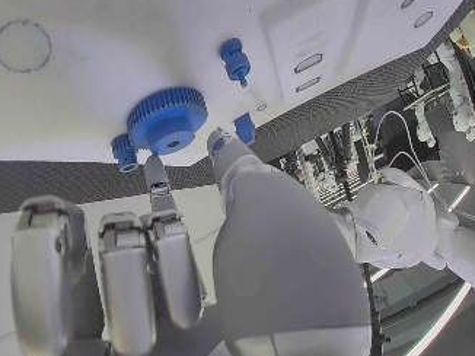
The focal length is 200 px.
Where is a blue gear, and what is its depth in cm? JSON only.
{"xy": [165, 121], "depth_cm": 12.8}
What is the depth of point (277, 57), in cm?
11.7
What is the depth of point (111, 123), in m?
0.12
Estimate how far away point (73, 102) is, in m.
0.09
